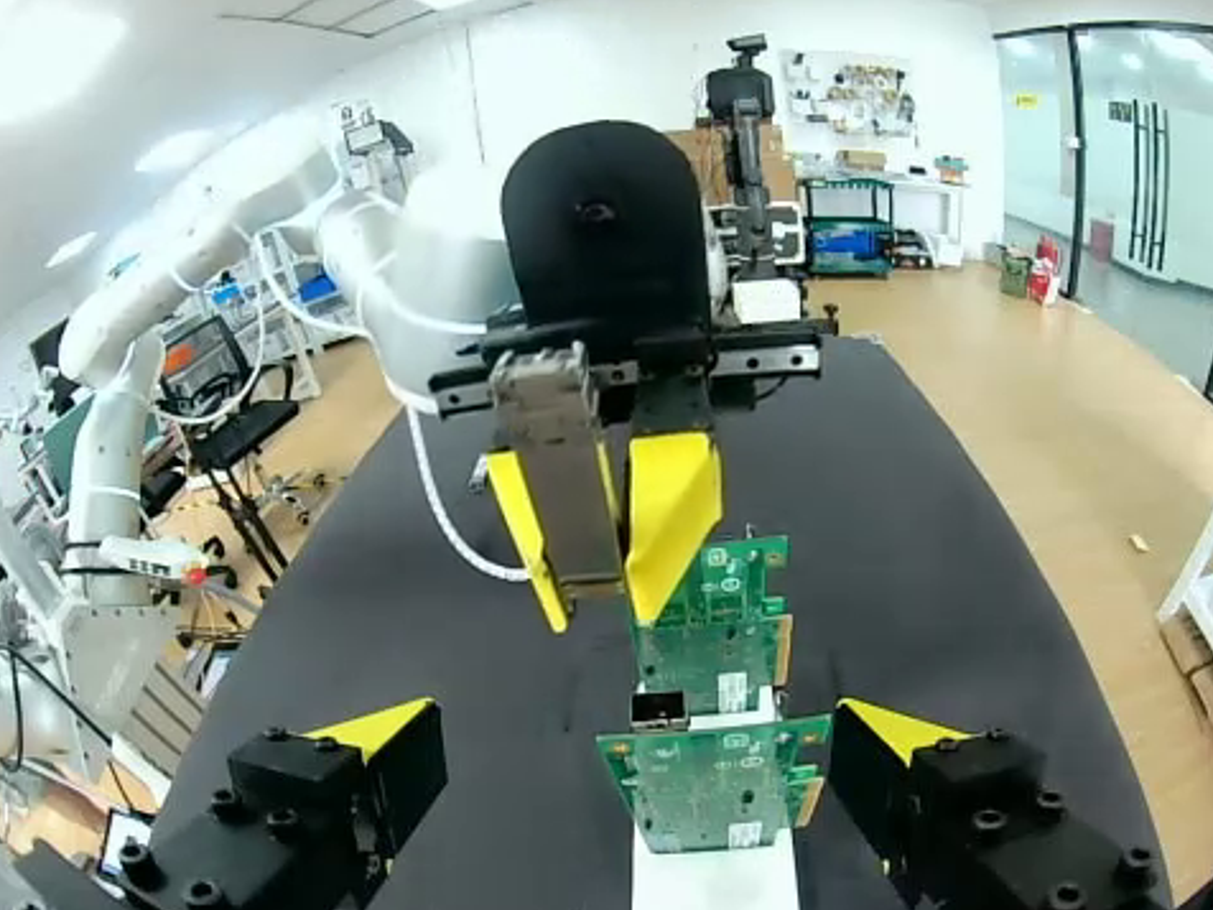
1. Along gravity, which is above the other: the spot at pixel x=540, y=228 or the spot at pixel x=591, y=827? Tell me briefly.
The one that's higher is the spot at pixel x=540, y=228.
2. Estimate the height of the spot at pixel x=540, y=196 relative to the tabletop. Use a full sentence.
Relative to the tabletop, the height of the spot at pixel x=540, y=196 is 26.8 cm.
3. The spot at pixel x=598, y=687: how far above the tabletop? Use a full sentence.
Relative to the tabletop, the height of the spot at pixel x=598, y=687 is 0.0 cm.
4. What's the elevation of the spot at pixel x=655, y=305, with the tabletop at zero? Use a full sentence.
Relative to the tabletop, the height of the spot at pixel x=655, y=305 is 22.4 cm.
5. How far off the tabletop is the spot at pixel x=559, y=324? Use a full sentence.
Relative to the tabletop, the height of the spot at pixel x=559, y=324 is 22.3 cm.
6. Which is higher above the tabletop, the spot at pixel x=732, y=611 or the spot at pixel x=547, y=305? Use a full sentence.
Of the spot at pixel x=732, y=611 and the spot at pixel x=547, y=305, the spot at pixel x=547, y=305 is higher.
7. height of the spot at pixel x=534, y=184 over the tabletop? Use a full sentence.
Measured up from the tabletop, the spot at pixel x=534, y=184 is at 27.3 cm.
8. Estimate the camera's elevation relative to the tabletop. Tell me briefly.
The camera is 27.6 cm above the tabletop.
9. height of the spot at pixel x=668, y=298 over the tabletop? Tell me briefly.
The spot at pixel x=668, y=298 is 22.6 cm above the tabletop.
